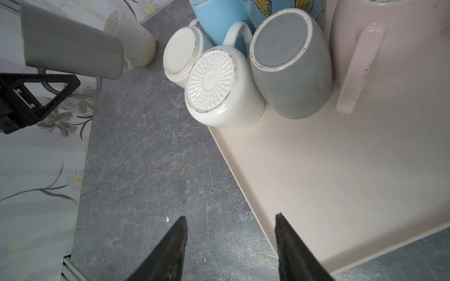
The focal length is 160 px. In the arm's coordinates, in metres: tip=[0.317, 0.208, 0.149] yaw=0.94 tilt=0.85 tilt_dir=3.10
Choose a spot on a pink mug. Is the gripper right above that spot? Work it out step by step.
Pink mug: pixel (377, 36)
Spot straight below the gripper: (285, 198)
Offset right in the image ≈ 0.092 m
Offset up in the image ≈ 0.117 m
Image right, in the arm's axes = (cos(yaw), sin(yaw)) = (cos(0.94), sin(0.94)) = (0.590, 0.808)
Image up, in the arm's axes = (-sin(yaw), cos(yaw)) = (-0.808, 0.590)
Move = offset right × image right + offset up × image up = 0.092 × (0.590, 0.808) + 0.117 × (-0.808, 0.590) = (-0.040, 0.143) m
Target = tip + move = (0.317, 0.208) + (-0.040, 0.143) = (0.277, 0.351) m
Distance to move = √((-0.040)² + 0.143²) = 0.148 m
Lined up (within 0.02 m)? 0.148 ≥ 0.02, so no
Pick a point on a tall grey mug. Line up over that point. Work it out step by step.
Tall grey mug: pixel (70, 46)
Spot straight below the gripper: (285, 198)
Offset right in the image ≈ -0.228 m
Offset up in the image ≈ 0.185 m
Image right, in the arm's axes = (cos(yaw), sin(yaw)) = (cos(0.94), sin(0.94)) = (0.590, 0.808)
Image up, in the arm's axes = (-sin(yaw), cos(yaw)) = (-0.808, 0.590)
Move = offset right × image right + offset up × image up = -0.228 × (0.590, 0.808) + 0.185 × (-0.808, 0.590) = (-0.284, -0.075) m
Target = tip + move = (0.317, 0.208) + (-0.284, -0.075) = (0.033, 0.133) m
Distance to move = √((-0.284)² + (-0.075)²) = 0.294 m
Lined up already (within 0.02 m)? 0.294 ≥ 0.02, so no
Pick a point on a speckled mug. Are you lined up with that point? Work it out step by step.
Speckled mug: pixel (131, 36)
Spot straight below the gripper: (285, 198)
Offset right in the image ≈ -0.293 m
Offset up in the image ≈ 0.306 m
Image right, in the arm's axes = (cos(yaw), sin(yaw)) = (cos(0.94), sin(0.94)) = (0.590, 0.808)
Image up, in the arm's axes = (-sin(yaw), cos(yaw)) = (-0.808, 0.590)
Move = offset right × image right + offset up × image up = -0.293 × (0.590, 0.808) + 0.306 × (-0.808, 0.590) = (-0.420, -0.056) m
Target = tip + move = (0.317, 0.208) + (-0.420, -0.056) = (-0.103, 0.152) m
Distance to move = √((-0.420)² + (-0.056)²) = 0.424 m
Lined up (within 0.02 m)? 0.424 ≥ 0.02, so no
